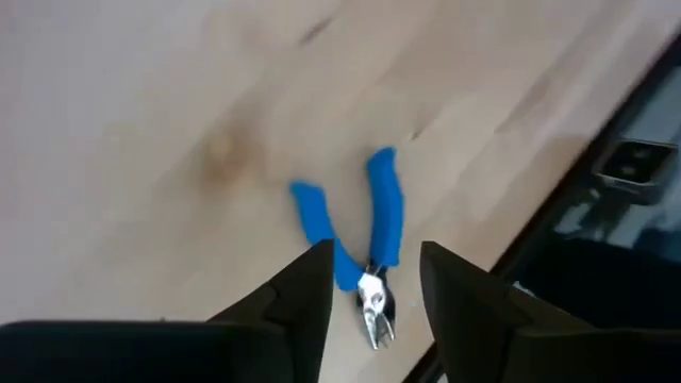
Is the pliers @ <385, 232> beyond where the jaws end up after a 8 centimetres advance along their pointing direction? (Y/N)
Y

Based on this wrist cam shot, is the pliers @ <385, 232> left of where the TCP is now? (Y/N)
N

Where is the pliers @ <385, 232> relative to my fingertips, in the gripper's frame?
1.7 centimetres to the right / 4.6 centimetres down / 11.0 centimetres forward

